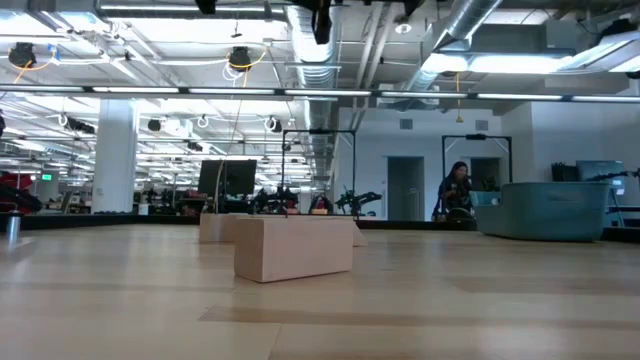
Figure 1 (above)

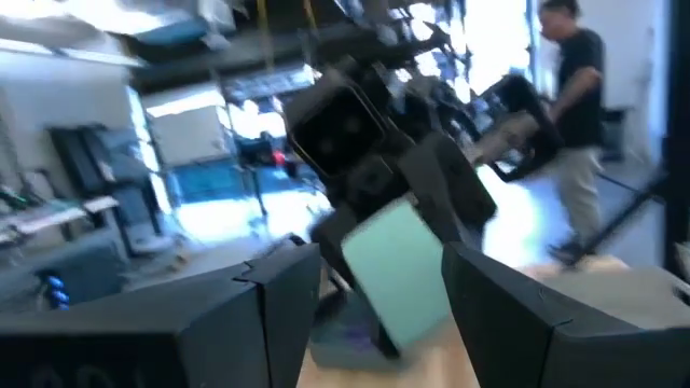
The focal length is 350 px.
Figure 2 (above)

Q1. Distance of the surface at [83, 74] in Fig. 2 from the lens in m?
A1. roughly 3.86 meters

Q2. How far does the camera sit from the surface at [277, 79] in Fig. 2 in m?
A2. roughly 4.55 meters

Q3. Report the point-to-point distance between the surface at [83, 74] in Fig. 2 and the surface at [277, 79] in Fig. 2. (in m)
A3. roughly 2.15 meters

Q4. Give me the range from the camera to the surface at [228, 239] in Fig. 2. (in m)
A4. roughly 4.14 meters

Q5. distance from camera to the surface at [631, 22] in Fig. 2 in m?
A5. roughly 3.68 meters

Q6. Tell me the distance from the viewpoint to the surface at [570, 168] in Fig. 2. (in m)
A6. roughly 2.14 meters

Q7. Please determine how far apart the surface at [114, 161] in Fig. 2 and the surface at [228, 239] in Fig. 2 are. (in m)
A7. roughly 1.50 meters

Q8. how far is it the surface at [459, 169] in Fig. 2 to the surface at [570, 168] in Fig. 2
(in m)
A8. roughly 2.38 meters

